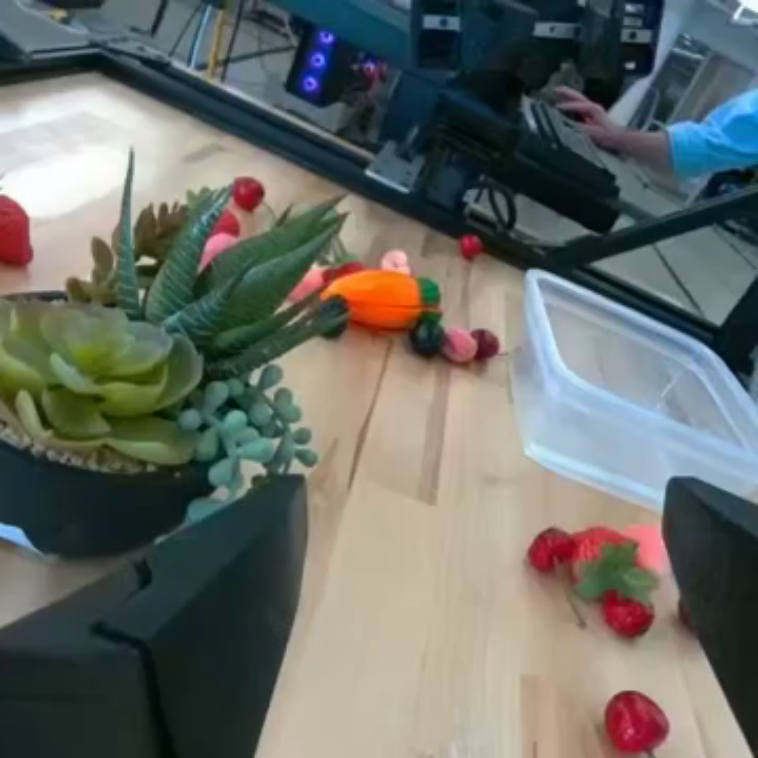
Which half of the photo would you search to find the potted plant, left or right? left
If I add a logo on one half, which half keeps it off the potted plant, right or left? right
